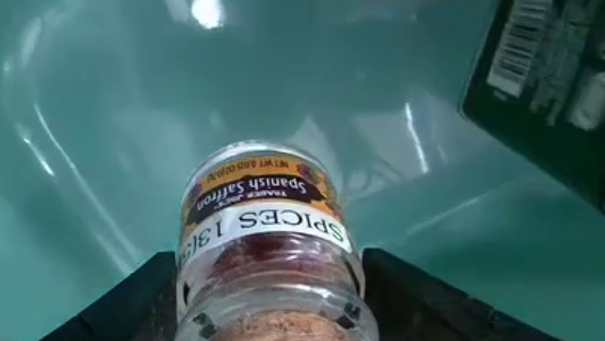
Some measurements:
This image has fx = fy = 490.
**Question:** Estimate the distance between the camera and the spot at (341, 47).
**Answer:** From where the picture was taken, the spot at (341, 47) is about 171 millimetres away.

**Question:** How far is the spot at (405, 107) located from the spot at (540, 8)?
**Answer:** The spot at (405, 107) and the spot at (540, 8) are 50 millimetres apart.

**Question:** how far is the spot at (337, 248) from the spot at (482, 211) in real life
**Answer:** The spot at (337, 248) lies at a distance from the spot at (482, 211) of about 121 millimetres.

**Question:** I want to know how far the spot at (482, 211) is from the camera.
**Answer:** The camera depth at the spot at (482, 211) is 196 millimetres.

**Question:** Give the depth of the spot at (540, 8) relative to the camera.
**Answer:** The spot at (540, 8) appears at a camera distance of 145 millimetres.

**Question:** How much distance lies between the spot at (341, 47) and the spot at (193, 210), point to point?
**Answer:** The Euclidean distance from the spot at (341, 47) to the spot at (193, 210) measures 91 millimetres.

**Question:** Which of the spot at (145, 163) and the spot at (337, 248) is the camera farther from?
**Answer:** Of the spot at (145, 163) and the spot at (337, 248), the more distant from the viewpoint is the spot at (145, 163).

